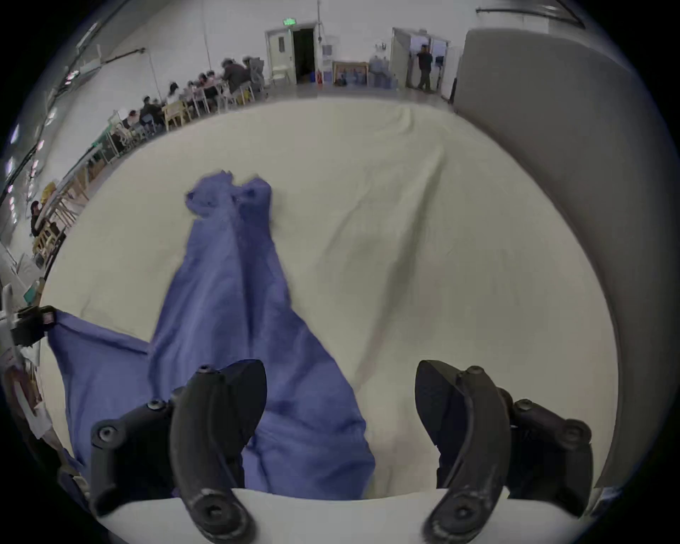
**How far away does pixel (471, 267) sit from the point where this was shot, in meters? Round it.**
0.20 m

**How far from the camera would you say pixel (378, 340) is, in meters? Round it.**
0.16 m

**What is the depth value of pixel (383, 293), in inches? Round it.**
7 in

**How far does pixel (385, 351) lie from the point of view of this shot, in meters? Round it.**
0.15 m

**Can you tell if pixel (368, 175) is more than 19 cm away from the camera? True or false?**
True

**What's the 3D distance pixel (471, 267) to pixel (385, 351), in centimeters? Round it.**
14 cm

